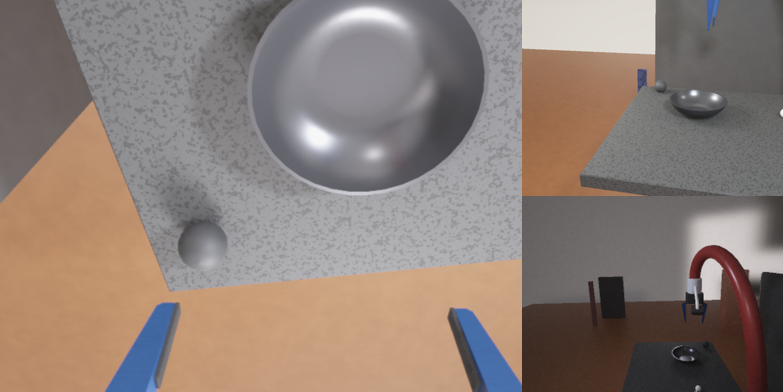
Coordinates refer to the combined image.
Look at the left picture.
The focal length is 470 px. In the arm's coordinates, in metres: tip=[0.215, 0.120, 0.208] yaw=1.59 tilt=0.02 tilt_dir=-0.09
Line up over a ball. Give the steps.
Ball: at (202, 246)
Where the gripper would land: (306, 57)
Error right in the image ≈ -0.080 m
Error up in the image ≈ -0.151 m
Image right, in the arm's axes = (cos(yaw), sin(yaw)) = (cos(1.59), sin(1.59)) = (-0.019, 1.000)
Image up, in the arm's axes = (-sin(yaw), cos(yaw)) = (-1.000, -0.019)
Move = error right * image right + error up * image up = -0.080 * (-0.019, 1.000) + (-0.151) * (-1.000, -0.019) = (0.153, -0.077) m
New position = tip + move = (0.215, 0.120) + (0.153, -0.077) = (0.368, 0.043) m
Distance to move = sqrt(0.153^2 + (-0.077)^2) = 0.171 m
Already lined up (within 0.02 m)? 0.171 >= 0.02, so no
